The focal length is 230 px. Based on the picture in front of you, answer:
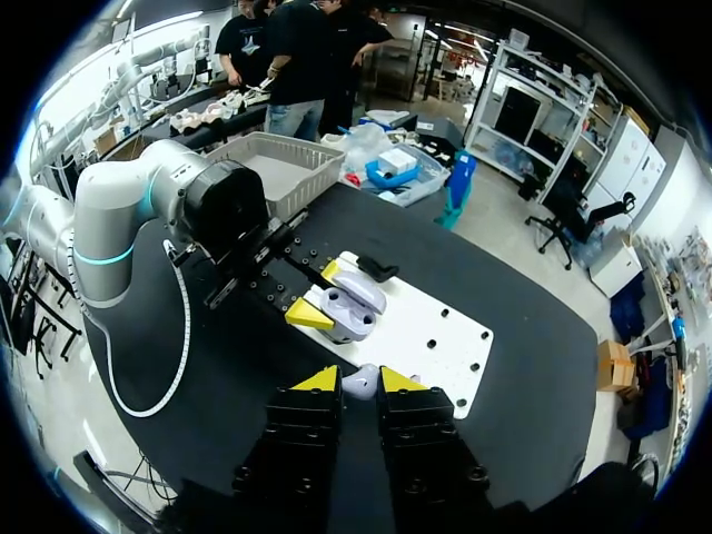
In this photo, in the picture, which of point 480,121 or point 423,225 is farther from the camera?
point 480,121

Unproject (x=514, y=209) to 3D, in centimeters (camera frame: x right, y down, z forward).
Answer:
(164.5, -74.8, 205.0)

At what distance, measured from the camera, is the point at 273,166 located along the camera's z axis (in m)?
0.574

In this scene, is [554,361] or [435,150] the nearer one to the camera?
[554,361]

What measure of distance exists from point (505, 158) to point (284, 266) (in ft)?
10.169

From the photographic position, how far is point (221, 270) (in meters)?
0.183

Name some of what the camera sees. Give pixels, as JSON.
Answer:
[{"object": "small pale earbud", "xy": [361, 386]}]

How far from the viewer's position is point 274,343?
0.313 metres

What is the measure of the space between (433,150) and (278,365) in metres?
1.330

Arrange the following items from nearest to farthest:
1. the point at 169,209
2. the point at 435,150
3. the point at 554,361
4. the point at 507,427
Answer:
the point at 169,209
the point at 507,427
the point at 554,361
the point at 435,150

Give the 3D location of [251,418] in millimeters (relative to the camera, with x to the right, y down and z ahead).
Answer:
(-144, 185, 247)

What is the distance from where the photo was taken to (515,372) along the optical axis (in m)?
0.317

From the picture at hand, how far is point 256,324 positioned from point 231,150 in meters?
0.522

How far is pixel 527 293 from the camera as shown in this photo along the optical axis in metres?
0.419

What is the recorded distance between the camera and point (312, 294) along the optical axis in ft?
1.166

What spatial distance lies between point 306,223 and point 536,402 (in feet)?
1.837

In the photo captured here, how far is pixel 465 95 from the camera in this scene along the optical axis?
426.5 centimetres

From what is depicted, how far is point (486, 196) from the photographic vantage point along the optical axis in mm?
2092
